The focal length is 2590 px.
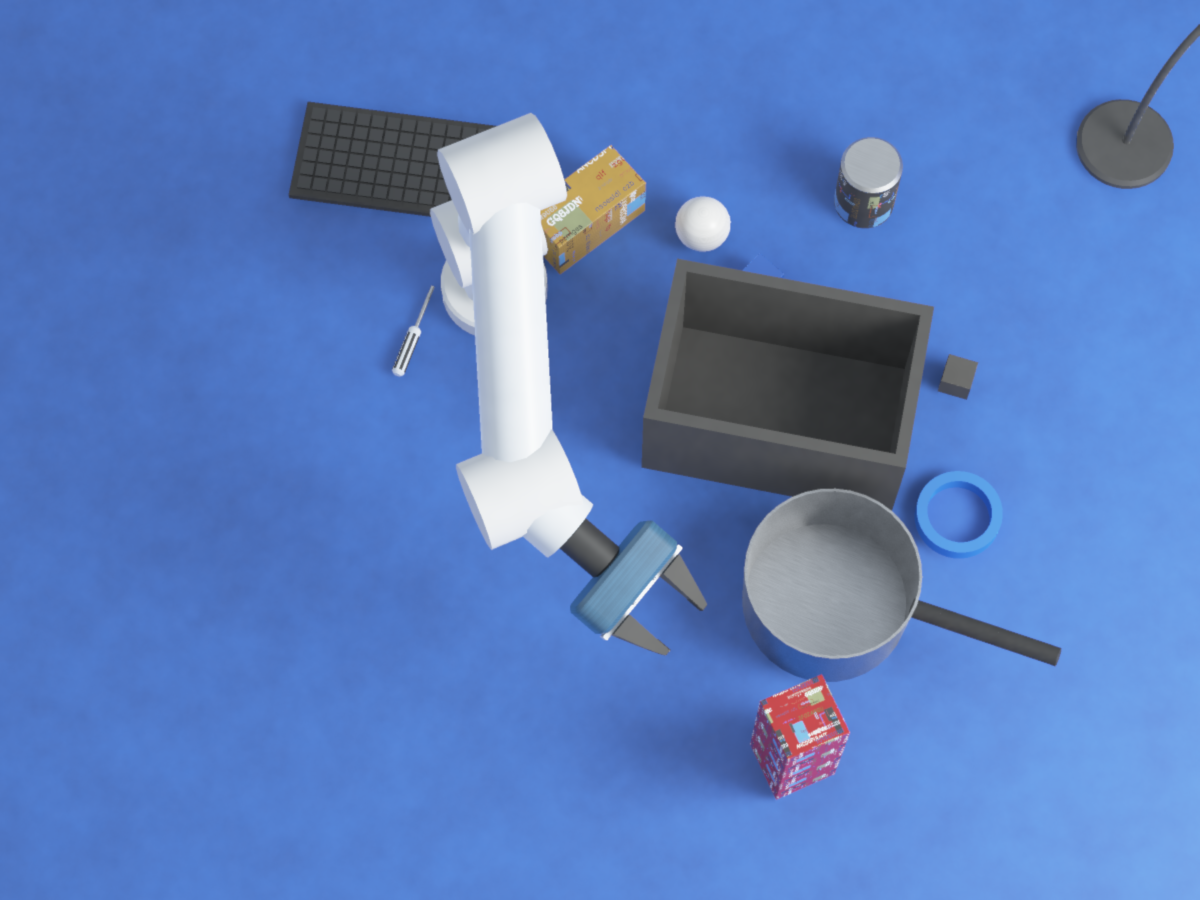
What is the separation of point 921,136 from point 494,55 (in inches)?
21.49

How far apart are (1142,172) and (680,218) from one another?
57.7cm

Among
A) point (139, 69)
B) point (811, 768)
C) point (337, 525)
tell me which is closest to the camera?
point (811, 768)

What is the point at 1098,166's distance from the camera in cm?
319.5

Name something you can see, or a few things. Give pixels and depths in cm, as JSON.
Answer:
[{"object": "box", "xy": [799, 736], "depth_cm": 276.4}]

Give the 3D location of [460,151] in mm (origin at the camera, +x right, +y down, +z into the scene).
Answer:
(-144, -309, 2684)

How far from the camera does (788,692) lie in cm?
278.1

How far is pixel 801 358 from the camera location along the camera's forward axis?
10.257 ft

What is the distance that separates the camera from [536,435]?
2.71 m

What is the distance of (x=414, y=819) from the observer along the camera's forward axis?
2.94m

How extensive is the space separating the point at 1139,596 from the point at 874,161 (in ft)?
1.97

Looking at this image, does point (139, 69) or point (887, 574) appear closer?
point (887, 574)

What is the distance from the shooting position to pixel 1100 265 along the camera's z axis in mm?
3170

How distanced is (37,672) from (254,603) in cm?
26.1

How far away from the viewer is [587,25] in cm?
328.4

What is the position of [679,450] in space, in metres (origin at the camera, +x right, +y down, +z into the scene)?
(0.092, 0.001, 3.000)

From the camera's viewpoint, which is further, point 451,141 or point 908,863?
point 451,141

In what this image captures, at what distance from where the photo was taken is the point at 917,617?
9.534ft
